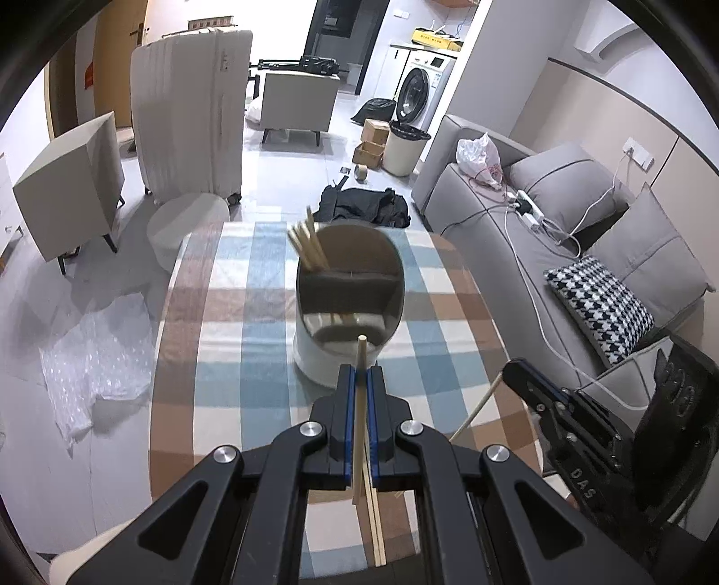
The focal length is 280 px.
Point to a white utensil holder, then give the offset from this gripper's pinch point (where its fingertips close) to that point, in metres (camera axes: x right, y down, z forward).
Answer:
(348, 310), offset (-0.011, -0.031, 0.174)

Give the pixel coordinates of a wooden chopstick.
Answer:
[359,418]

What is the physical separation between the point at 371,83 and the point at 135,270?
10.497 ft

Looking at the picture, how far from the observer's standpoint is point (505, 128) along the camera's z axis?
1.369 metres

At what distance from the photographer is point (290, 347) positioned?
0.375m

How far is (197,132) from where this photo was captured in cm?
63.3

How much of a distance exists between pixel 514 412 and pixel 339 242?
394 millimetres

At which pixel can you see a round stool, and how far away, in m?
(188, 220), 0.687 m

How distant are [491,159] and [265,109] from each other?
1267mm

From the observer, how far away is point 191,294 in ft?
1.243

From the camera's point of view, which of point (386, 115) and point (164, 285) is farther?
point (386, 115)

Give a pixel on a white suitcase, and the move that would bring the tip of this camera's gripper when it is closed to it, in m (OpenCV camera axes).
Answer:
(188, 130), offset (-0.525, -0.580, 0.476)

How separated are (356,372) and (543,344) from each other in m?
0.663

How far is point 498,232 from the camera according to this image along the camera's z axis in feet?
2.497

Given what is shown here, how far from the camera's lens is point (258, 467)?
0.064 m

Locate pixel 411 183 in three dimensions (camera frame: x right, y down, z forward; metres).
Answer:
(0.310, -0.729, 1.497)

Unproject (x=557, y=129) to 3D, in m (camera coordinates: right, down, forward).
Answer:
(1.142, -1.019, 1.025)

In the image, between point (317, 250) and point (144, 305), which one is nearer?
point (317, 250)

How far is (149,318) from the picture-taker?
2.162 ft

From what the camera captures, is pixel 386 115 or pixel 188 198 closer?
pixel 188 198

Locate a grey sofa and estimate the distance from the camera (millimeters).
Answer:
[517, 263], 693 millimeters

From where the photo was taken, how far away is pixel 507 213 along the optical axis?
82.4 centimetres
